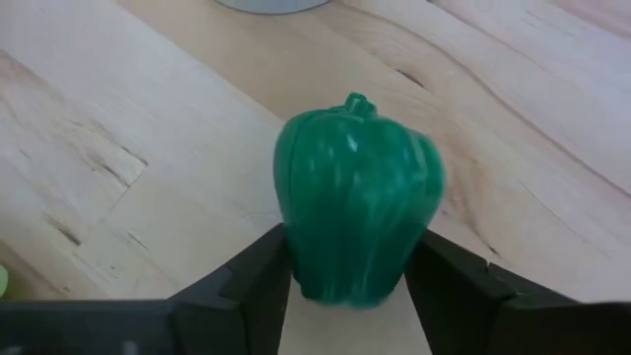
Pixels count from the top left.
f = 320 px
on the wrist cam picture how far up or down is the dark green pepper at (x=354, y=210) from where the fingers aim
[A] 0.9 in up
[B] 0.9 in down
A
